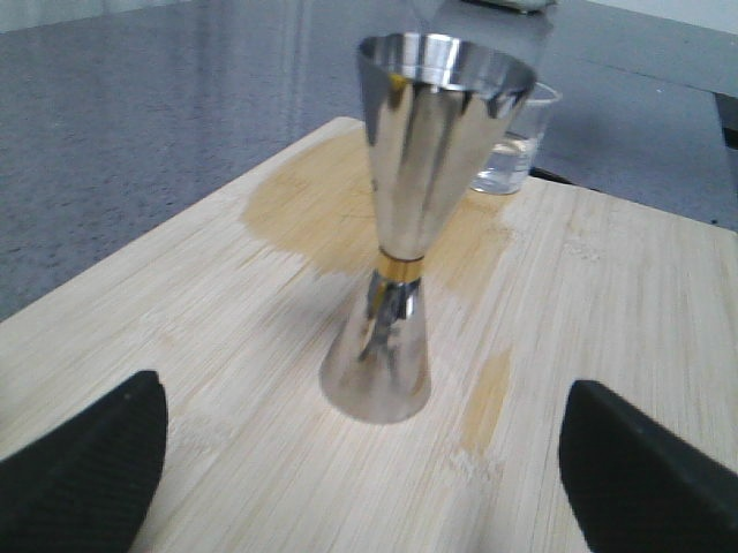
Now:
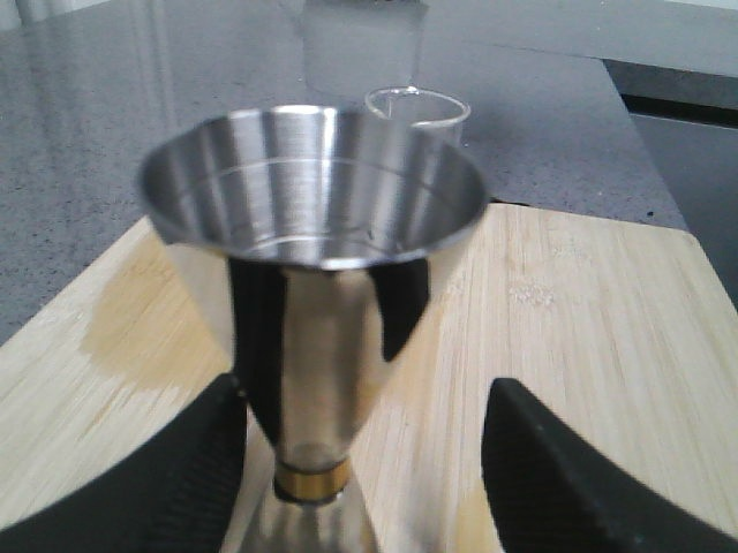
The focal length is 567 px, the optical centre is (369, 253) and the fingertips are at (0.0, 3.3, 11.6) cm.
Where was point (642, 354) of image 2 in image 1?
[664, 305]
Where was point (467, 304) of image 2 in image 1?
[526, 248]
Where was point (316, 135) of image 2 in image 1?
[445, 54]
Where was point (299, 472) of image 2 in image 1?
[389, 258]
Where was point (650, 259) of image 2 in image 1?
[696, 246]
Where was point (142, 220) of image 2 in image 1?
[286, 149]
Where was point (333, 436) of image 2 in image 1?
[418, 226]
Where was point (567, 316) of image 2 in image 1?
[608, 270]
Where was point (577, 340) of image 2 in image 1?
[611, 286]
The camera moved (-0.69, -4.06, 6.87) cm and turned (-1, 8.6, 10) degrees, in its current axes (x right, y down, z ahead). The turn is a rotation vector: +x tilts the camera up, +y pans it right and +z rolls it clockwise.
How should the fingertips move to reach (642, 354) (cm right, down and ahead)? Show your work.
Same point in image 1: (664, 305)
Lens distortion: small
Corrected for the turn = (664, 305) rotated by (1, -8.6, -10) degrees = (566, 251)
Disparity in y = 251 - 354 = -103 px
Pixels from centre = 251 - 253 = -2 px
Depth = (focal length * move down - pixels from centre * move ahead) / disparity = (567 * (-4.06) - (-2) * 6.87) / (-103) = (-2302.02 - (-13.74)) / (-103) = -2288.28 / (-103) = 22.2 cm
Right of the camera = (x - centre x) * depth / focal length = (642 - 369) * 22.2 / 567 = 10.7 cm
Down from the camera = (y - centre y) * depth / focal length = (354 - 253) * 22.2 / 567 = 4.0 cm
Offset = (right, down, depth) - fingertips = (10.7, 4.0, 22.2) - (0.0, 3.3, 11.6) = (10.7, 0.7, 10.6) cm
Between the fingers? no
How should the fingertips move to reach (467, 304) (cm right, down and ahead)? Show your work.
Same point in image 1: (526, 248)
Lens distortion: small
Corrected for the turn = (526, 248) rotated by (1, -8.6, -10) degrees = (434, 219)
Disparity in y = 219 - 304 = -85 px
Pixels from centre = 219 - 253 = -34 px
Depth = (focal length * move down - pixels from centre * move ahead) / disparity = (567 * (-4.06) - (-34) * 6.87) / (-85) = (-2302.02 - (-233.58)) / (-85) = -2068.44 / (-85) = 24.3 cm
Right of the camera = (x - centre x) * depth / focal length = (467 - 369) * 24.3 / 567 = 4.2 cm
Down from the camera = (y - centre y) * depth / focal length = (304 - 253) * 24.3 / 567 = 2.2 cm
Offset = (right, down, depth) - fingertips = (4.2, 2.2, 24.3) - (0.0, 3.3, 11.6) = (4.2, -1.1, 12.7) cm
Between the fingers? no
